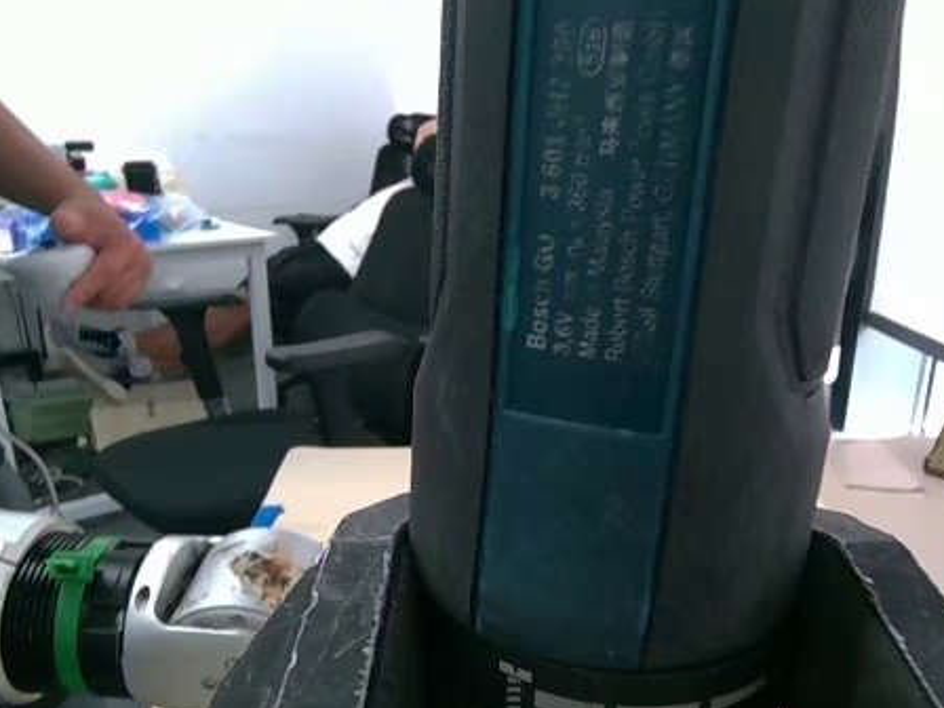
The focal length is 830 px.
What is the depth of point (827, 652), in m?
0.074
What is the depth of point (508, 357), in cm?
6.5
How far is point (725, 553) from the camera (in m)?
0.066
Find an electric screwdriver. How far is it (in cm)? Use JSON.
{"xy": [660, 95], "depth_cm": 5.8}
